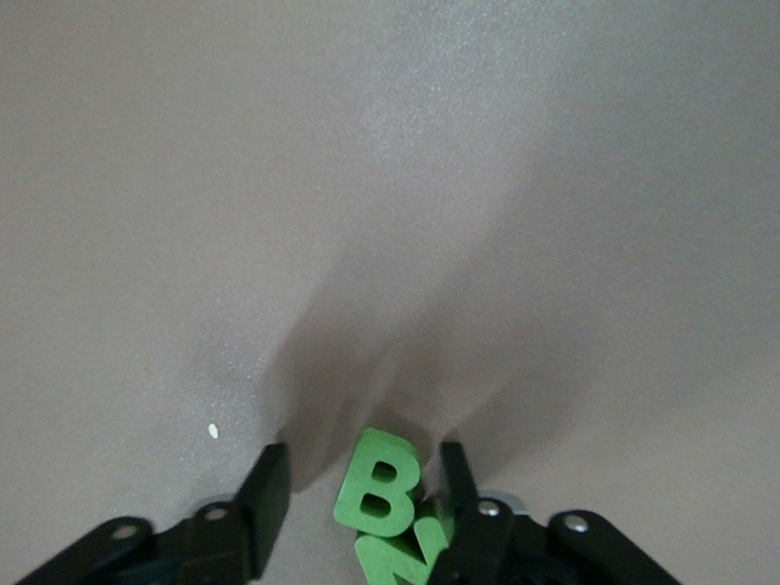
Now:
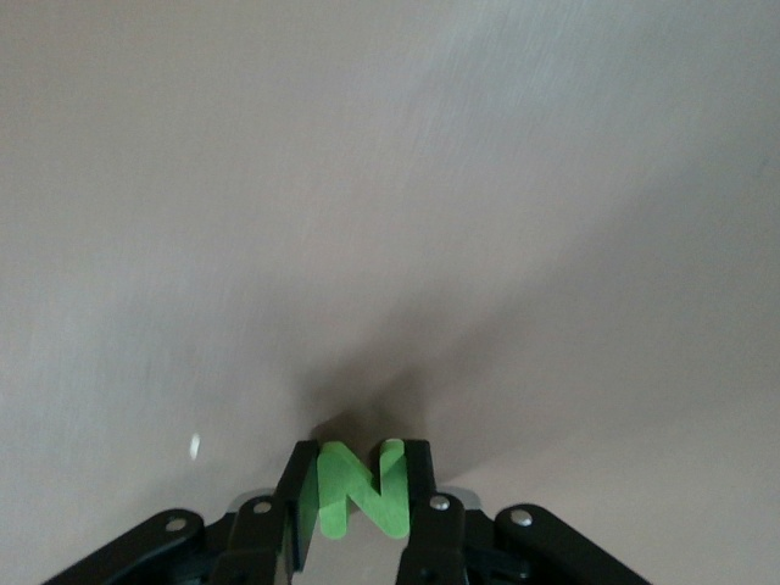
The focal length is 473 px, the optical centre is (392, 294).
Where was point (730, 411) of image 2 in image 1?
[748, 205]
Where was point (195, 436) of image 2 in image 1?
[212, 425]
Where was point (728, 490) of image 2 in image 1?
out of view
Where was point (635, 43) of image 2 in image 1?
out of view
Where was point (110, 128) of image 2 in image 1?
[37, 155]
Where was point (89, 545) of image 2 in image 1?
hidden
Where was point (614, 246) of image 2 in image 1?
[551, 79]
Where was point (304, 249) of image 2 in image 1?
[248, 200]
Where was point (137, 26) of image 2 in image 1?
[27, 51]
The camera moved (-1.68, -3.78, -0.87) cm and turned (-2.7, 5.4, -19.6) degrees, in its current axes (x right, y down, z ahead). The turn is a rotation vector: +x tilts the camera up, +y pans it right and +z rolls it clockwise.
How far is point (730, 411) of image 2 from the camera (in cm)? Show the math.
Same point in image 1: (748, 205)
Lens distortion: small
With the camera's turn undone = (748, 205) rotated by (2.7, -5.4, 19.6) degrees = (696, 299)
Disparity in y = 299 - 411 = -112 px
Pixels from centre = 299 - 294 = 5 px
Depth = (focal length * move down - pixels from centre * move ahead) / disparity = (473 * (-3.78) - 5 * (-0.87)) / (-112) = (-1787.94 - (-4.35)) / (-112) = -1783.59 / (-112) = 15.9 cm
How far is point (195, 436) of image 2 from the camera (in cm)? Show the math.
Same point in image 1: (212, 425)
Lens distortion: small
With the camera's turn undone = (212, 425) rotated by (2.7, -5.4, 19.6) degrees = (130, 329)
Disparity in y = 329 - 436 = -107 px
Pixels from centre = 329 - 294 = 35 px
Depth = (focal length * move down - pixels from centre * move ahead) / disparity = (473 * (-3.78) - 35 * (-0.87)) / (-107) = (-1787.94 - (-30.45)) / (-107) = -1757.49 / (-107) = 16.4 cm
